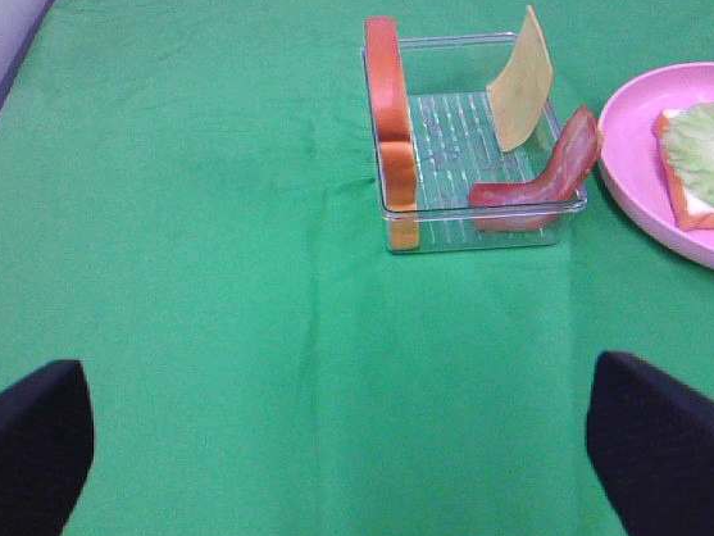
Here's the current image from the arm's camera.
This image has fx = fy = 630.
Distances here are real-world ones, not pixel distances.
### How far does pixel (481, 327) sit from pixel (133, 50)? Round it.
42 cm.

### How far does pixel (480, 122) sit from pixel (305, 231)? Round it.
18 cm.

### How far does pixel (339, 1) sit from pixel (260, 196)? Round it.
28 cm.

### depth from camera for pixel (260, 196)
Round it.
48 cm.

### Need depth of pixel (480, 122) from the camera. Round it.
53 cm.

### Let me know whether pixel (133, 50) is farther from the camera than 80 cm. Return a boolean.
False

